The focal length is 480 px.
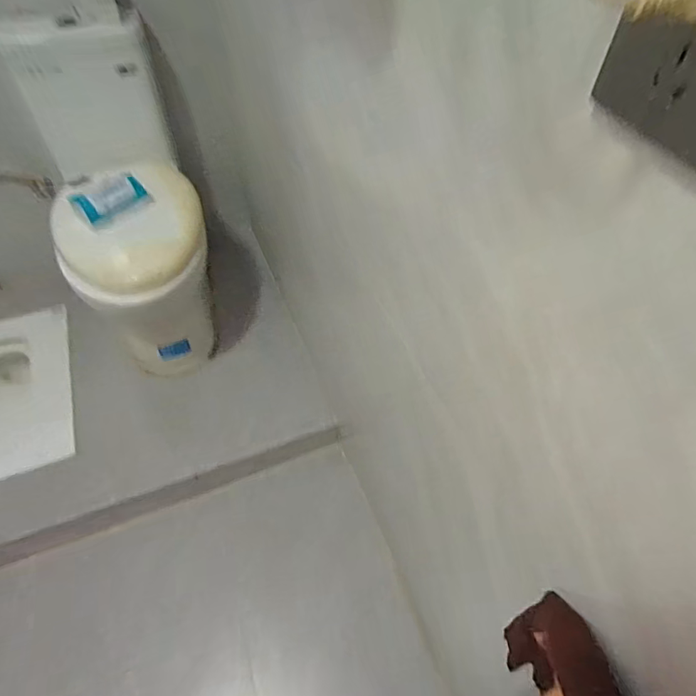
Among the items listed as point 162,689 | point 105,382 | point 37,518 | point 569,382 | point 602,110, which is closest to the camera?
point 602,110

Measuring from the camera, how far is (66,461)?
51.57 inches

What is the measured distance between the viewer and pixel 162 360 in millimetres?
1412

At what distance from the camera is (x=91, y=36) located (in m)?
1.15

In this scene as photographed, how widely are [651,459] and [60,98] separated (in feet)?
4.85

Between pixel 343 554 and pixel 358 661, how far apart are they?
24.0cm

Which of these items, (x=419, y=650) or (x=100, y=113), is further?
(x=100, y=113)

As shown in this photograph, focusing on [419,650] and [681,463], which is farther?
[419,650]

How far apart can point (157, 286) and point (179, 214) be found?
0.20 m

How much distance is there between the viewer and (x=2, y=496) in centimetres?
119.8

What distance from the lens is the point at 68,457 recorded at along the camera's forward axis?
1.31 meters

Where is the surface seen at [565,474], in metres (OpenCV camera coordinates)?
(0.186, 0.108, 0.411)

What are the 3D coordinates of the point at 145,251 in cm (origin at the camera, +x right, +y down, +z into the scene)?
(-46.8, -22.3, 111.6)

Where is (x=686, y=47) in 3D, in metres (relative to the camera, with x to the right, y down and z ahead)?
(0.152, -0.135, 0.216)

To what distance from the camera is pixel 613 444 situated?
0.34 m

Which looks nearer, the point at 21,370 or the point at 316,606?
the point at 316,606

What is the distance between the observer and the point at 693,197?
23.9 centimetres

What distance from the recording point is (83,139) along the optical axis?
1284mm

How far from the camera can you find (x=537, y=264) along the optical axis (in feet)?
1.20

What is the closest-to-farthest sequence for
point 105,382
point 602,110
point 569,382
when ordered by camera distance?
point 602,110 < point 569,382 < point 105,382

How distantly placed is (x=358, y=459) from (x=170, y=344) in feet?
2.08

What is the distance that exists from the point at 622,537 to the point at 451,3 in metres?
0.43

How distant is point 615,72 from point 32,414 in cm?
162.2
